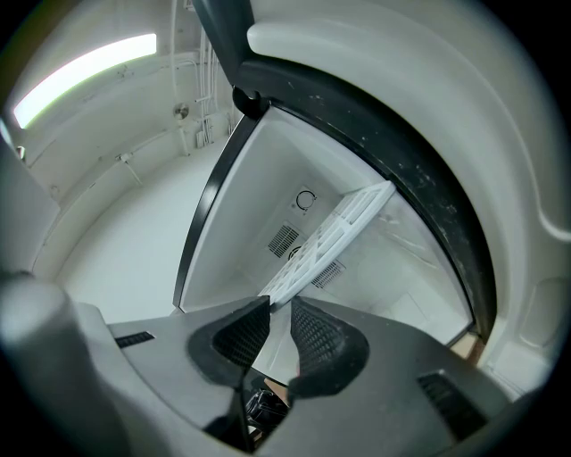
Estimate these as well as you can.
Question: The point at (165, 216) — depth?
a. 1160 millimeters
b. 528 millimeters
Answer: a

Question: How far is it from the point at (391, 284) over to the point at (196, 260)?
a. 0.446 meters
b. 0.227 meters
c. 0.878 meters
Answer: a

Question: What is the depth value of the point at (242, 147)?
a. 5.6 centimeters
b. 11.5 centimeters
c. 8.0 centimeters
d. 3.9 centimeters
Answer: b

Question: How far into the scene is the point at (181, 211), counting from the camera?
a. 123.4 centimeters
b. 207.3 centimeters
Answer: a

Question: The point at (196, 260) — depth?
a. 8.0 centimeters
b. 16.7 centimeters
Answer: b

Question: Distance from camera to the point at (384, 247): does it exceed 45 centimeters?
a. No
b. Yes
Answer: a

